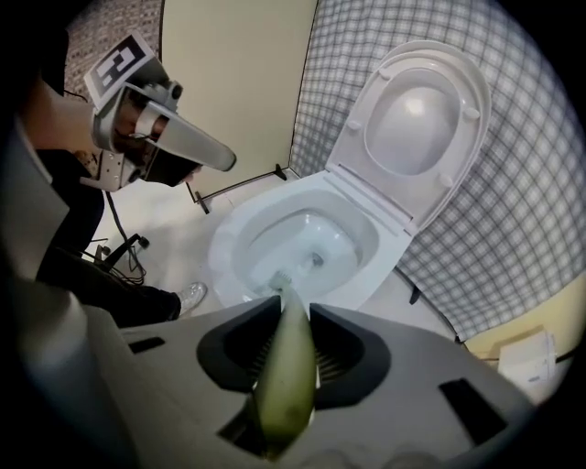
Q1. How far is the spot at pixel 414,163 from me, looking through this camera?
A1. 297 mm

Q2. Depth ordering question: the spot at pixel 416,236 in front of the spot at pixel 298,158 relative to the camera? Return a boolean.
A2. true

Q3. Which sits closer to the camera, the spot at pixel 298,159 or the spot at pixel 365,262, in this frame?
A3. the spot at pixel 365,262

